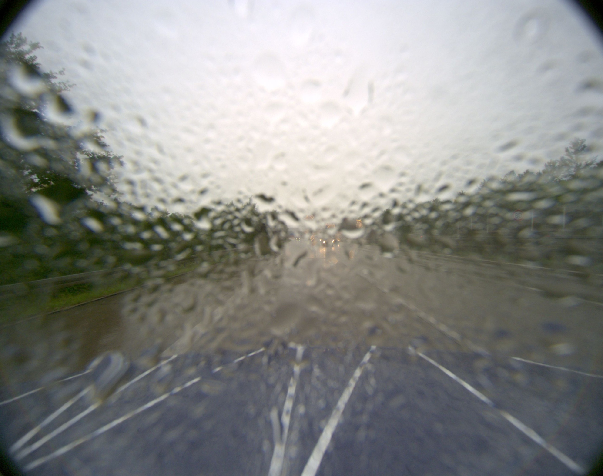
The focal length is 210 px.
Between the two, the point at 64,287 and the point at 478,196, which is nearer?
the point at 64,287

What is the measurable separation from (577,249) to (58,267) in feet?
72.6

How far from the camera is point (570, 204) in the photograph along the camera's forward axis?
2898 cm

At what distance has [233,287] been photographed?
730 cm

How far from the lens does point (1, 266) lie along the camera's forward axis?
6757 mm

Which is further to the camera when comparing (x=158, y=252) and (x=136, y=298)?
(x=158, y=252)

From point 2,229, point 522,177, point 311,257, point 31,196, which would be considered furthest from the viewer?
point 522,177

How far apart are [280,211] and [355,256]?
209 feet

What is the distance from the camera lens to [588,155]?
40146mm

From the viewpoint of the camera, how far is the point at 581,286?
834 cm

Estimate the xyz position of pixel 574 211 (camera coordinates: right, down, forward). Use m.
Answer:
(36.31, -3.90, 28.29)

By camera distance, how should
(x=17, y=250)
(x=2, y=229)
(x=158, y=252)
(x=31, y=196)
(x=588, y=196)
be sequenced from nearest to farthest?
(x=2, y=229), (x=17, y=250), (x=31, y=196), (x=588, y=196), (x=158, y=252)

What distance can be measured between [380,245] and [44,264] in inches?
1182

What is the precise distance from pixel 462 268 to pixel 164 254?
4749 cm

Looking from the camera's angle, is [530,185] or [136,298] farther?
[530,185]

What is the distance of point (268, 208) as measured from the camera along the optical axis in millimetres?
52777

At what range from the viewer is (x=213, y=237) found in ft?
91.4

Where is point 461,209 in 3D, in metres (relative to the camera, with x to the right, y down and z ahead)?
(36.85, -7.01, 49.06)

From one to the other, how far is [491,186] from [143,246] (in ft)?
221

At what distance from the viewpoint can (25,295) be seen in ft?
15.3

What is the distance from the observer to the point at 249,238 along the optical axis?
36.5 meters

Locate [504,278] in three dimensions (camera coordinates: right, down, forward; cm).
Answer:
(686, 130, 719)

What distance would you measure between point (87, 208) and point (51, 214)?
4.47 feet
